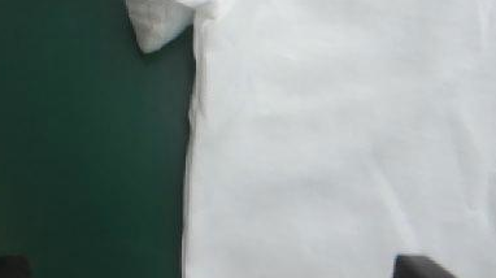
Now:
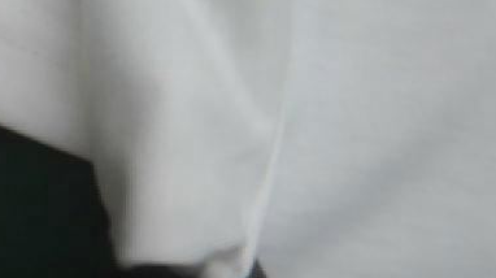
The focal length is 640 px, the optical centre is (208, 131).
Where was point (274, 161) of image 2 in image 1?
out of view
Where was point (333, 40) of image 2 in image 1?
out of view
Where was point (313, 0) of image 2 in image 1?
out of view
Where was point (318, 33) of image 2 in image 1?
out of view
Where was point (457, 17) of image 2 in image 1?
out of view
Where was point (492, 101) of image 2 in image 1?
out of view
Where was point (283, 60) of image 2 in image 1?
out of view
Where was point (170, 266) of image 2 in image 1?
on the gripper
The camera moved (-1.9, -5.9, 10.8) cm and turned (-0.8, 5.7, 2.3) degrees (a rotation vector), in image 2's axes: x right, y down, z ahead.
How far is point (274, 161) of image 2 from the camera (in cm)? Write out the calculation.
Same point in image 1: out of view, so can't triangulate
Estimated depth ≈ 12.6 cm
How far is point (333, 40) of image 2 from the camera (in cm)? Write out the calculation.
Same point in image 1: out of view, so can't triangulate
Estimated depth ≈ 13.2 cm
